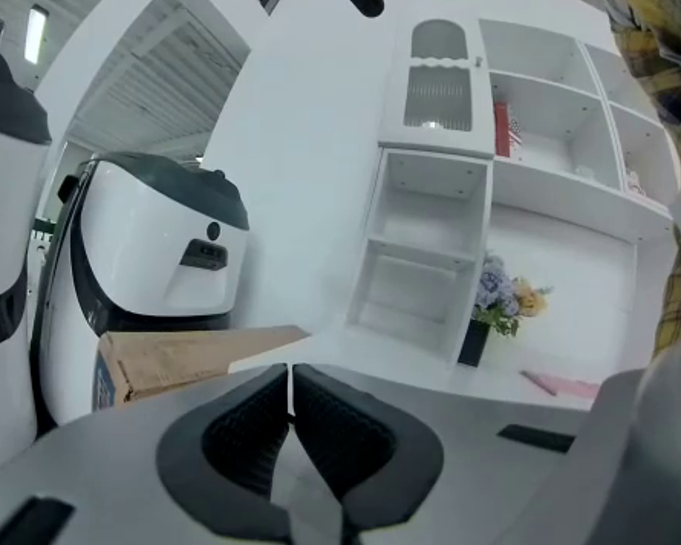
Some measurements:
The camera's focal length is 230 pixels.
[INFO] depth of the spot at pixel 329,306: 32.8 inches
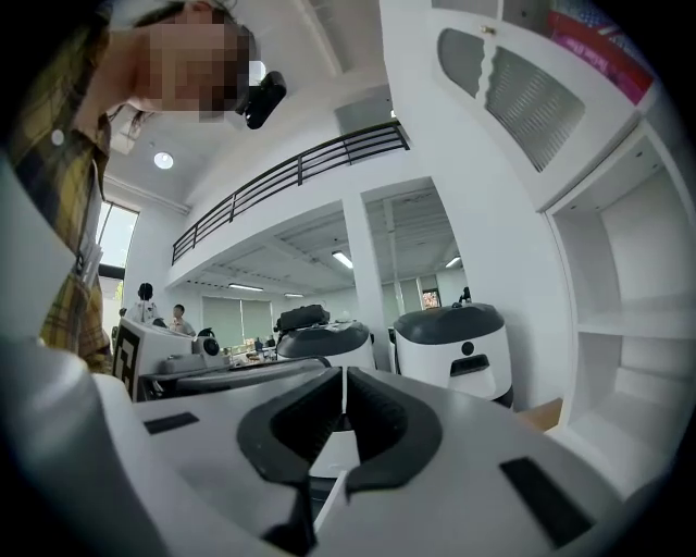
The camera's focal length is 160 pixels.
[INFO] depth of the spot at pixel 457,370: 20.5 inches
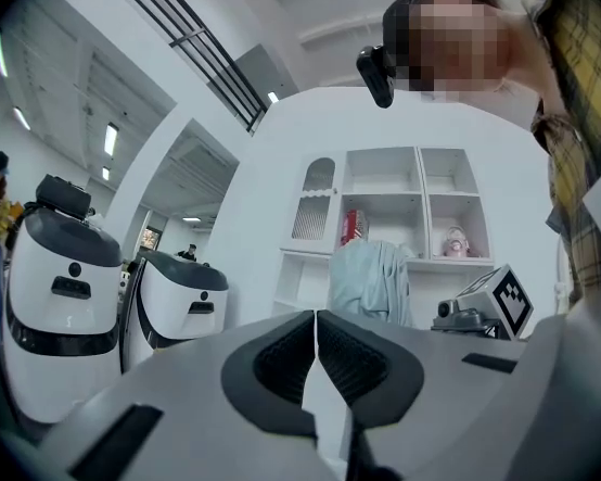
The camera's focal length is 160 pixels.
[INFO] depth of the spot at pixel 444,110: 35.8 inches
